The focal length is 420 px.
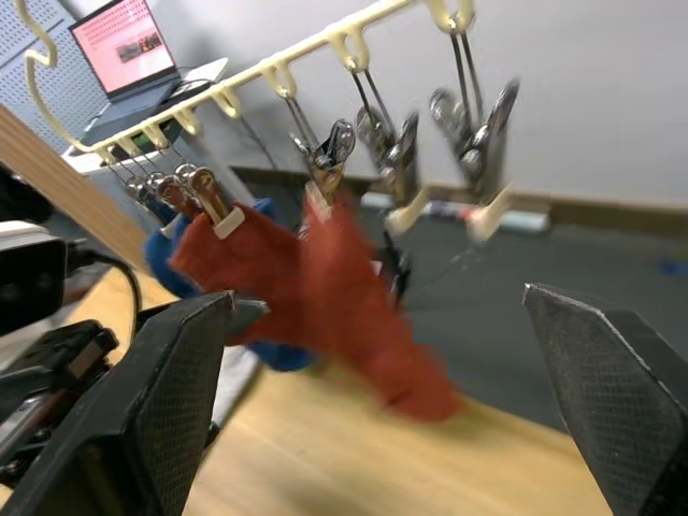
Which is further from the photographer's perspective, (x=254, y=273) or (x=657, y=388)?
(x=254, y=273)

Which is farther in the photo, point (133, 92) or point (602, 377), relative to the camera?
point (133, 92)

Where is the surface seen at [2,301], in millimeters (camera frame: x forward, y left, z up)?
(187, 155, -21)

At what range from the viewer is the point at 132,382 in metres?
0.065

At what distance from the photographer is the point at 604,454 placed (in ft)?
0.246

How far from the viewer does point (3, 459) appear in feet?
0.529

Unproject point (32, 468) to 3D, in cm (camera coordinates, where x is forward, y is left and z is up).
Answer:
(5.4, 4.1, -2.8)

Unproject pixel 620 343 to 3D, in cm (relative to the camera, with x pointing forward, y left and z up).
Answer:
(7.1, -4.7, -1.5)

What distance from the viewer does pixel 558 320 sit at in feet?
0.299

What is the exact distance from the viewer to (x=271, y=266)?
256mm

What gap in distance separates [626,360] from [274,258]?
20.9 cm

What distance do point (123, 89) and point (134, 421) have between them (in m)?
1.477

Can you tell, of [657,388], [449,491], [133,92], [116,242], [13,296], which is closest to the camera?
[657,388]

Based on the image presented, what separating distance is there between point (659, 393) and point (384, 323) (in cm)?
21.3

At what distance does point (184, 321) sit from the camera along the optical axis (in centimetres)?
7.9

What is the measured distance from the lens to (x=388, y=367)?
0.278 m

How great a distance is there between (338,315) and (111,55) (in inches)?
52.53

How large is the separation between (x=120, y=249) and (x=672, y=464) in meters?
0.614

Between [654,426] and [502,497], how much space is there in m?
0.253

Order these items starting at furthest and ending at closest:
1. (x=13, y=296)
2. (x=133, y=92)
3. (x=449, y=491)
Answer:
1. (x=133, y=92)
2. (x=449, y=491)
3. (x=13, y=296)

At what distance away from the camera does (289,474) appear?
13.26 inches

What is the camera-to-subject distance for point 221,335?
9.6cm

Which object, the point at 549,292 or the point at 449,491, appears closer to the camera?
the point at 549,292
